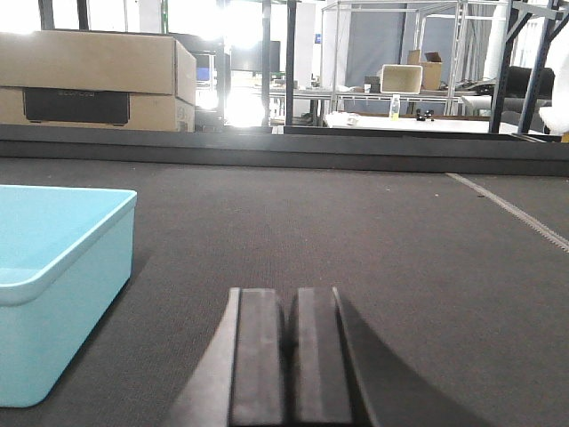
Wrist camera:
Does the spot at pixel (242, 323) fall at a range of less than 0.06 m from the camera?
No
Between the spot at pixel (423, 220) and the spot at pixel (147, 91), which is further from where the shot was taken?
My answer is the spot at pixel (147, 91).
What's the as-the-crow-flies distance from the spot at pixel (423, 220) to the spot at pixel (350, 354)?
My estimate is 0.679 m.
How far is the spot at pixel (215, 166) from me, looking through this camera?
That's 1.028 m.
Which of the spot at pixel (488, 235) and the spot at pixel (175, 303) is at the greater distance from the camera?
The spot at pixel (488, 235) is deeper.
What depth would a depth sensor at the camera report for the spot at pixel (350, 354)?
Depth: 0.085 m.
